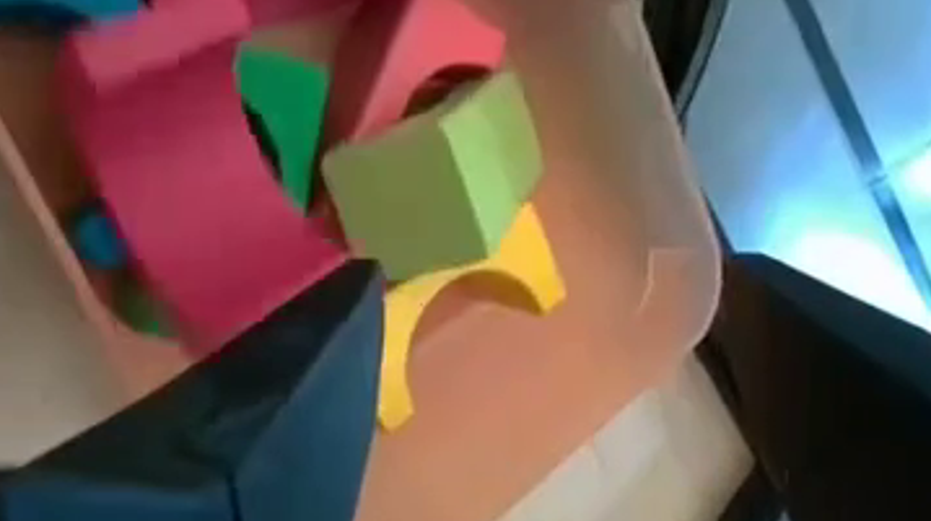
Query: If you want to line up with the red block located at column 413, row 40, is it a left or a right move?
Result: Confirmed: left.
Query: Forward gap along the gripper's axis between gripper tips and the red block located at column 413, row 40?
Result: Around 4 inches to go.
